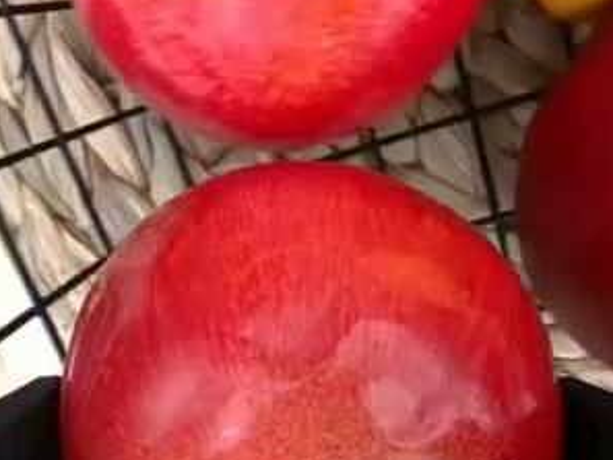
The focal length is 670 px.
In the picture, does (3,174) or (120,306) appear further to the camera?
(3,174)

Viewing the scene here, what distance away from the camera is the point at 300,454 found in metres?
0.076

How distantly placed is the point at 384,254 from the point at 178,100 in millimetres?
46

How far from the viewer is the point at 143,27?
4.05 inches

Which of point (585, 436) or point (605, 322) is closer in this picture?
point (585, 436)

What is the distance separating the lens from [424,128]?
0.181 meters

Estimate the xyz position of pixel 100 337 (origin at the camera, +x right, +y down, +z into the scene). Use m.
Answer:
(-0.027, 0.014, 0.085)

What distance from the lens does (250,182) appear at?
0.302 feet

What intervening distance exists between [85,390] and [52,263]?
0.392ft

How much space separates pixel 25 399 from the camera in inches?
3.56

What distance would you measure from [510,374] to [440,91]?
4.28 inches

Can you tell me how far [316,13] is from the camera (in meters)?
0.100

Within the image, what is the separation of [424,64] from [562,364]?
0.398ft

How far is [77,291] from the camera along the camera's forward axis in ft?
0.636

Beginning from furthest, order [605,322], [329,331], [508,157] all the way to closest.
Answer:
[508,157] > [605,322] > [329,331]

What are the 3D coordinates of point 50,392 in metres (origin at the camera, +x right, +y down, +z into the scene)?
(-0.038, 0.024, 0.094)

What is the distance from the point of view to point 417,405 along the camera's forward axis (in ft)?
0.259

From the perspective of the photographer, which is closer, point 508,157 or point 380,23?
point 380,23

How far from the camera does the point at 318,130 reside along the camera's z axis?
0.113 metres

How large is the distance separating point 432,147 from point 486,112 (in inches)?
0.62

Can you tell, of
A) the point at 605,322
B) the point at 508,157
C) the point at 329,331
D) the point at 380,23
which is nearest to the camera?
the point at 329,331

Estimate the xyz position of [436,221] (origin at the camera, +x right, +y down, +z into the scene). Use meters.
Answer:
(0.017, -0.001, 0.092)
